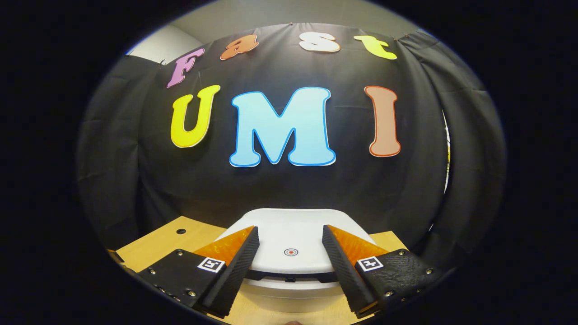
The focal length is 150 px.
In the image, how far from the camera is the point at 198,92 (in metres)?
0.481

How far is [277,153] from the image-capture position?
447mm

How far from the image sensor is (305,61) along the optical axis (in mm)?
420

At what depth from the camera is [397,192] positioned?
0.474m

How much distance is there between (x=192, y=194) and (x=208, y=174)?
0.172 meters

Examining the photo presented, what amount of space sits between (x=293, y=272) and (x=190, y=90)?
82.6cm

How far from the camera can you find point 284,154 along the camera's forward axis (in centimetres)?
44.7

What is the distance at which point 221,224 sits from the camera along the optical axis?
0.572m

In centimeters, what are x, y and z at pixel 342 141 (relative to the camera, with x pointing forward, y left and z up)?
(43.6, -16.6, 9.2)

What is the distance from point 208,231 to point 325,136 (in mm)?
690

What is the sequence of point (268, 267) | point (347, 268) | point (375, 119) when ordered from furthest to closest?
1. point (375, 119)
2. point (268, 267)
3. point (347, 268)

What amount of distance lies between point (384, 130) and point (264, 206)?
1.759 feet

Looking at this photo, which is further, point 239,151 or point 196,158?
point 196,158

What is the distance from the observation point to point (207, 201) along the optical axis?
542mm

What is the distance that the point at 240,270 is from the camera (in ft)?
0.238

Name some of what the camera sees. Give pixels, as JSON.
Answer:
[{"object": "white lid", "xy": [289, 225]}]

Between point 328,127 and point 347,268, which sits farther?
point 328,127

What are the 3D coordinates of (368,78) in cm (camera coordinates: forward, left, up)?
(39.7, -30.2, 39.0)
